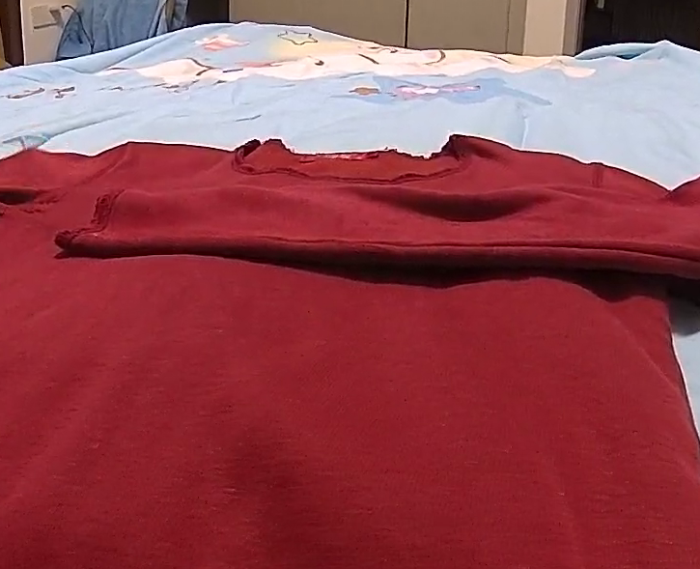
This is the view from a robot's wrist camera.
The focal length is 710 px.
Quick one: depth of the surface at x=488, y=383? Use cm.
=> Approx. 23 cm
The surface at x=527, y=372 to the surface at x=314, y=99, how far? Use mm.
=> Approx. 692 mm
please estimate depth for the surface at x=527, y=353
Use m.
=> Approx. 0.24 m
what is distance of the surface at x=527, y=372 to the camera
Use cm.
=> Approx. 23 cm
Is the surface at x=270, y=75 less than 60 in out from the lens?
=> Yes
